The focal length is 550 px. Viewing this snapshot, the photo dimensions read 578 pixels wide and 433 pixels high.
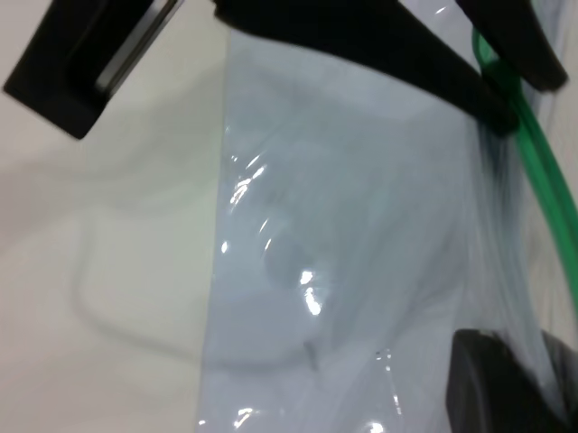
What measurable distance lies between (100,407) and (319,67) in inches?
8.19

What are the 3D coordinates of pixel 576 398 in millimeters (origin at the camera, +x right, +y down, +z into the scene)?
(54, 33, 103)

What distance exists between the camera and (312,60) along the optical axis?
0.30 m

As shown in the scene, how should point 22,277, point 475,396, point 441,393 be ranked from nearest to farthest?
point 475,396
point 441,393
point 22,277

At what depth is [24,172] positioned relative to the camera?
14.11 inches

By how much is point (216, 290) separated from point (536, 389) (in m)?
0.17

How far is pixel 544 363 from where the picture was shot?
0.372 ft

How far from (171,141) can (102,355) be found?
0.424 ft

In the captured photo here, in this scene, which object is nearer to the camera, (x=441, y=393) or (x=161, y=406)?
(x=441, y=393)

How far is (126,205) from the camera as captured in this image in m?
0.32

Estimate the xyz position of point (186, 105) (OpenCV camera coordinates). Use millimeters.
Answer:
(-60, -71, 339)

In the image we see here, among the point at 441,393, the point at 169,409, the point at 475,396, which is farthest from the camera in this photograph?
the point at 169,409

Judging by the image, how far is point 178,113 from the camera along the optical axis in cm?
33.9

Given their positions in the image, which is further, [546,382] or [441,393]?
[441,393]

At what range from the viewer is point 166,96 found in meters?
0.35

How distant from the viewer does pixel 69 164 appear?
1.149 ft

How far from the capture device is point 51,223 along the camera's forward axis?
336 mm

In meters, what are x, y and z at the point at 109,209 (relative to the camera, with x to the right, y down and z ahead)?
(-0.103, -0.007, 0.327)

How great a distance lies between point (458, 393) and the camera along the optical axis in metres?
0.12

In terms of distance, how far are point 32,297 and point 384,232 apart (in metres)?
0.21

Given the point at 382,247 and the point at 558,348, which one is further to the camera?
the point at 382,247

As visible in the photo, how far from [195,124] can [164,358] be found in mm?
138

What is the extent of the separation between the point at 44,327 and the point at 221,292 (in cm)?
11.9
